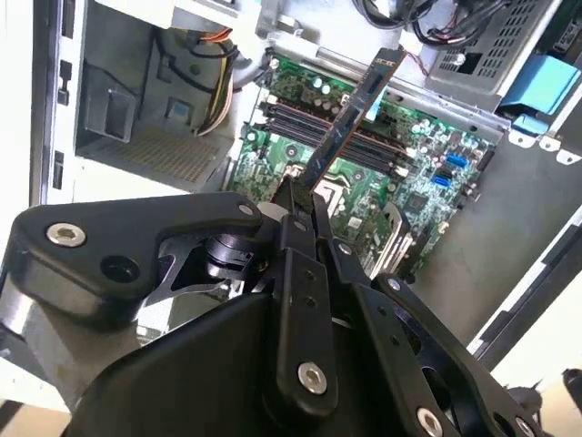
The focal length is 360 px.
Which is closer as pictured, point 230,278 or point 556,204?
point 230,278

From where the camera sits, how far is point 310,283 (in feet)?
0.291

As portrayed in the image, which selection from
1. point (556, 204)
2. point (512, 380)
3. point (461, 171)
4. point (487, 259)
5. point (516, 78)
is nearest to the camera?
point (516, 78)

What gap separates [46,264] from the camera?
0.201ft

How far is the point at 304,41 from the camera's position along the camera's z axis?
1.083 feet

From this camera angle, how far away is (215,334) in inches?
2.77

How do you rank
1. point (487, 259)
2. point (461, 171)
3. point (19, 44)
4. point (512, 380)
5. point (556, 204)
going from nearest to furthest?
point (19, 44) < point (556, 204) < point (487, 259) < point (461, 171) < point (512, 380)

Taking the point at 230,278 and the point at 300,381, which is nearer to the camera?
the point at 300,381

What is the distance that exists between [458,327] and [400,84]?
241 mm

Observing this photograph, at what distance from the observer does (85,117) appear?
8.62 inches

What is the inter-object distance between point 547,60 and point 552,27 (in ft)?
0.065

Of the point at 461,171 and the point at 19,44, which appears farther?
the point at 461,171

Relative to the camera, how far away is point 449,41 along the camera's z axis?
0.901 feet

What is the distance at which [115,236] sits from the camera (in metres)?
0.074

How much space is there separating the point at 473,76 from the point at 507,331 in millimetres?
192

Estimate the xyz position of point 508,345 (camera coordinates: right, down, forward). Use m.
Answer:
(0.169, 0.099, 0.275)

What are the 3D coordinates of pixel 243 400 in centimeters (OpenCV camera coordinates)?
(-0.8, 3.1, 6.1)

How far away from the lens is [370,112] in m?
0.331

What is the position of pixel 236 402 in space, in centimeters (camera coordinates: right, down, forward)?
(-0.9, 3.1, 6.0)

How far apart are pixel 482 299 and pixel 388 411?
298 millimetres

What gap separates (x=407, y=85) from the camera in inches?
13.94

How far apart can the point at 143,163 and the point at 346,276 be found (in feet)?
0.651

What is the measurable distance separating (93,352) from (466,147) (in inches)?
15.10
